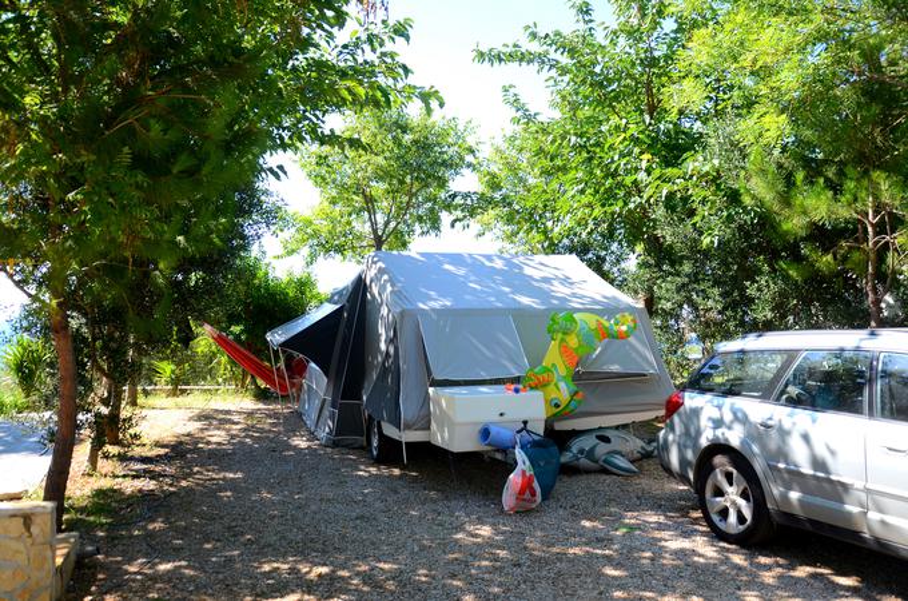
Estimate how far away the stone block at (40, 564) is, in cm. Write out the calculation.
Edge pixels: (41, 545), (41, 580)
Physical size ~ 19.5 cm
Apparent size = 580 - 545 = 35 px
Focal length ~ 670 px
Distance from the camera = focal length * physical size / apparent size = 670 * 19.5 / 35 = 373.3 cm
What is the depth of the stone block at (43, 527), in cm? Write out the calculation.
Edge pixels: (41, 512), (41, 543)
Physical size ~ 17.7 cm
Apparent size = 543 - 512 = 31 px
Distance from the camera = focal length * physical size / apparent size = 670 * 17.7 / 31 = 382.5 cm
